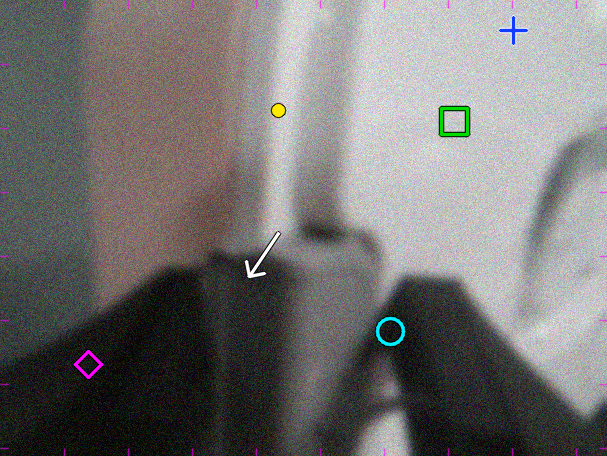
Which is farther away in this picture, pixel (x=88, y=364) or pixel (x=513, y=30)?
Pixel (x=513, y=30) sits farther back.
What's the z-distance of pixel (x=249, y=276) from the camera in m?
It's about 0.089 m away.
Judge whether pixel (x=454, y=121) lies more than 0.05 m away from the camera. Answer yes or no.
yes
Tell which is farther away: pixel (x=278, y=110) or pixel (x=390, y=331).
Pixel (x=390, y=331) sits farther back.
